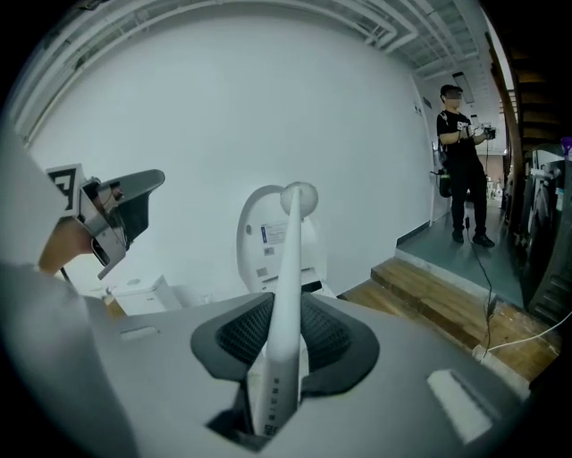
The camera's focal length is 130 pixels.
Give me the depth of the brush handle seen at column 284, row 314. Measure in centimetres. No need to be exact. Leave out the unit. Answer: 10
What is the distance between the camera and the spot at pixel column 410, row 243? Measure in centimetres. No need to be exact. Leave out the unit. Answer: 110
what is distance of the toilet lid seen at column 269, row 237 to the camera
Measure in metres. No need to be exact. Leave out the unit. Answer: 0.64
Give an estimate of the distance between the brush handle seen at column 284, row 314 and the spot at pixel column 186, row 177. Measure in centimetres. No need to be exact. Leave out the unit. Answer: 74
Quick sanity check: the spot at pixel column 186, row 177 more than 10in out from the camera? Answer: Yes
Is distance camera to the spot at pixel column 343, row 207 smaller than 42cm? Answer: No
